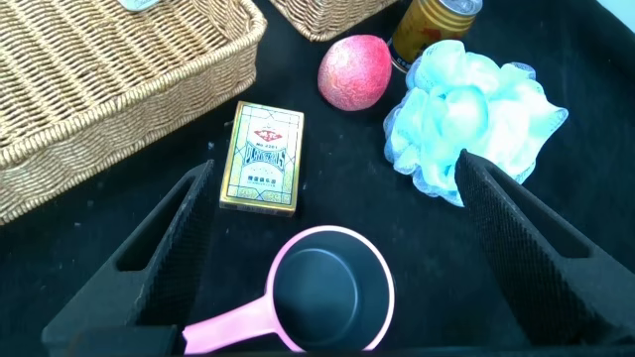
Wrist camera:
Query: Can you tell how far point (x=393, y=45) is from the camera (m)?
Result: In camera coordinates, point (x=393, y=45) has a depth of 0.379 m.
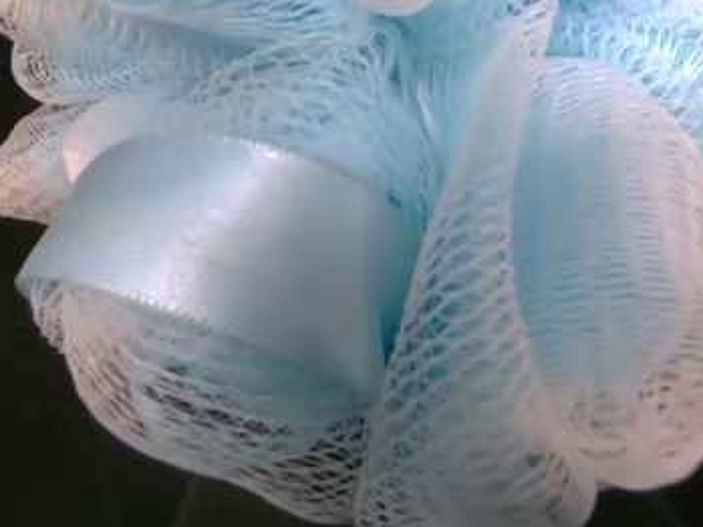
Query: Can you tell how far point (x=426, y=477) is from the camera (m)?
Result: In camera coordinates, point (x=426, y=477) has a depth of 0.065 m.
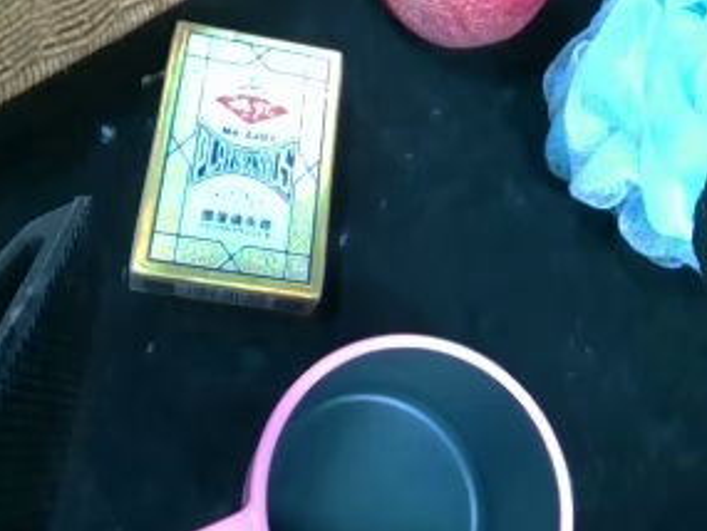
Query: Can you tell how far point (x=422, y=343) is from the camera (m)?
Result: In camera coordinates, point (x=422, y=343) has a depth of 0.223 m.
